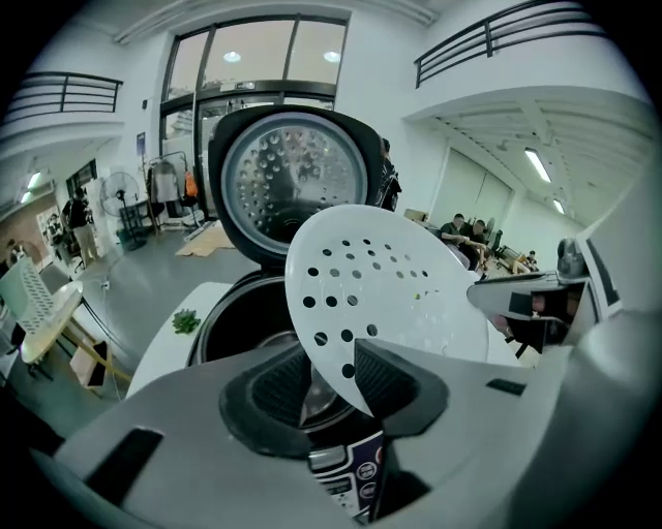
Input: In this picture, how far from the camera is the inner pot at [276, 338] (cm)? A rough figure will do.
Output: 31 cm
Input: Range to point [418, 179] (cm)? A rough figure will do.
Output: 261 cm
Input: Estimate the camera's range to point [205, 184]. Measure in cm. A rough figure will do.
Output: 239 cm
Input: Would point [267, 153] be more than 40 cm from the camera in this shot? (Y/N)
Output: N
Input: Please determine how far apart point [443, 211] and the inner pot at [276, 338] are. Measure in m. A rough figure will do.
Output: 4.10 m
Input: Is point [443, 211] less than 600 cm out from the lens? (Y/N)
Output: Y
